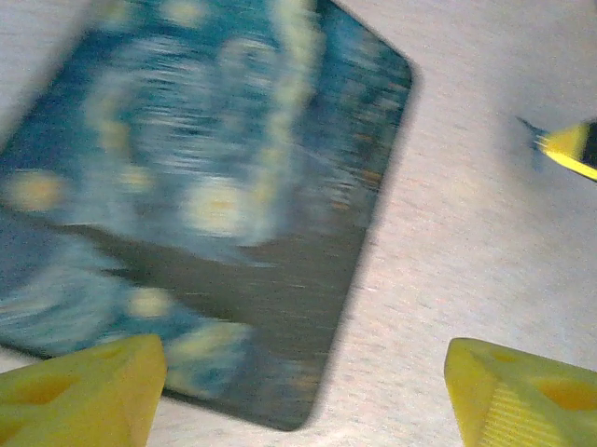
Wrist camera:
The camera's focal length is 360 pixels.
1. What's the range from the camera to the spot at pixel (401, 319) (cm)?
32.2cm.
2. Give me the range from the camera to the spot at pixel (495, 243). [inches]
15.4in.
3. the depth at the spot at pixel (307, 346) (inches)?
7.3in.
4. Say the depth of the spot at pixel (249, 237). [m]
0.181m.
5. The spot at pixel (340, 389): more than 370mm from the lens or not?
No.
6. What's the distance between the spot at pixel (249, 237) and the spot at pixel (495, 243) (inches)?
12.6in.
